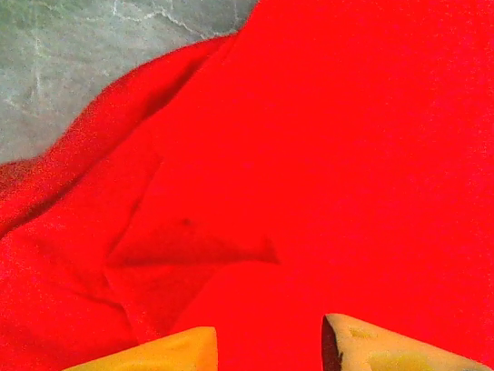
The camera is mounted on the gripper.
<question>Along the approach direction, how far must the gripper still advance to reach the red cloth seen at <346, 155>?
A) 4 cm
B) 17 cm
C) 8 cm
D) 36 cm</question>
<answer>C) 8 cm</answer>
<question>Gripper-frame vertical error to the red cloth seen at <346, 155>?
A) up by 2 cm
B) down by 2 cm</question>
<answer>A) up by 2 cm</answer>
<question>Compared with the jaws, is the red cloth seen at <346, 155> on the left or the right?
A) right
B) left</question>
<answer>A) right</answer>
